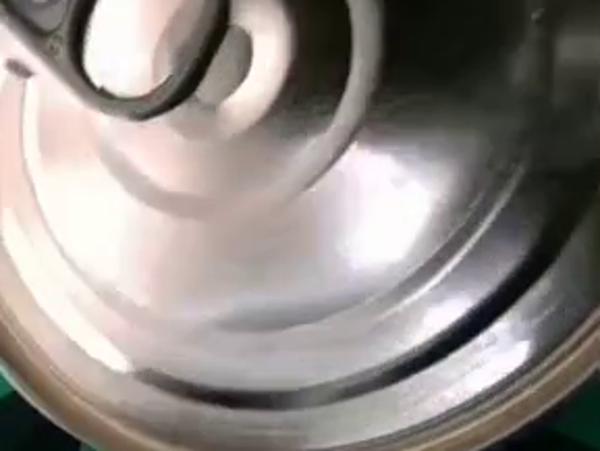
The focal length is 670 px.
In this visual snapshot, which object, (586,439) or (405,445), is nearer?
(405,445)

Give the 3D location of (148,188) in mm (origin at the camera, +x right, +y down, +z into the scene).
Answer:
(-18, -4, 77)

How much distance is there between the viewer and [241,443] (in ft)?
0.236

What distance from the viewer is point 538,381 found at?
0.067m

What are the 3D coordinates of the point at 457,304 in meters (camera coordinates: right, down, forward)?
(0.015, 0.008, 0.071)

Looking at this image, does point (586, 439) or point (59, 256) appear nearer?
point (59, 256)

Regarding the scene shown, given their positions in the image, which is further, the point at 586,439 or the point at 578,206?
the point at 586,439

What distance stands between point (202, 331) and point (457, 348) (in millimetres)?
27

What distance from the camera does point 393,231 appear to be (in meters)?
0.074

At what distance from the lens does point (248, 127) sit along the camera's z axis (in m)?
0.076

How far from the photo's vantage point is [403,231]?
0.074 m

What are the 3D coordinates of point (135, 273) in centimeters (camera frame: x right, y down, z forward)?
(-1.9, 0.6, 7.6)

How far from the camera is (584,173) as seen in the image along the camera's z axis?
0.071 m

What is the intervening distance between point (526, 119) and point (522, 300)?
0.059 ft

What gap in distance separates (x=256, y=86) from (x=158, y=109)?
11 millimetres

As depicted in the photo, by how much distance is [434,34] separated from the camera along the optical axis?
75 mm

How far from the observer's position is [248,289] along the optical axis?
75 mm

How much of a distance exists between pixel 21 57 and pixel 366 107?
4.1 cm

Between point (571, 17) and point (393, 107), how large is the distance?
18mm

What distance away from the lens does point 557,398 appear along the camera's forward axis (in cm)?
6.6
